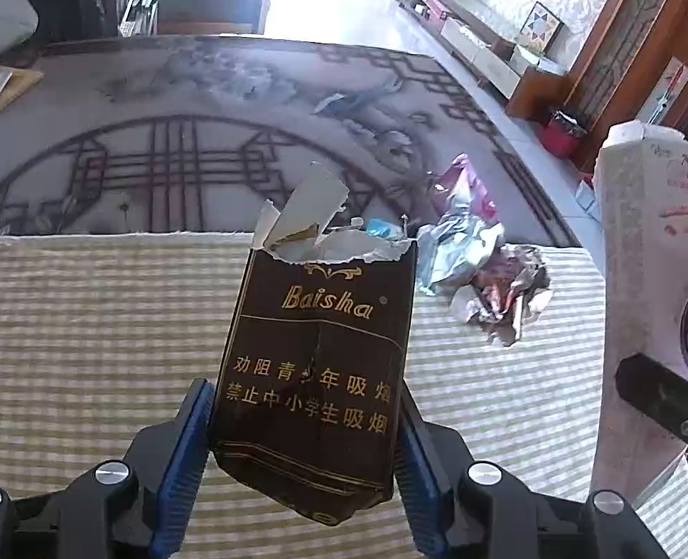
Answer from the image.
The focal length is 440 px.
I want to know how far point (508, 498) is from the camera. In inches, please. It's about 2.7 inches away.
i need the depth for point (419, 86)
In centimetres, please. Estimated at 61.5 centimetres.
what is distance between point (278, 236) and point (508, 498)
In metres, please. Close to 0.086 metres.
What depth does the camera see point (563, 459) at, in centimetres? Depth: 30.2 centimetres.
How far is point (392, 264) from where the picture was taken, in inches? That's 4.5 inches.
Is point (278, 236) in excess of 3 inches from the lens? yes
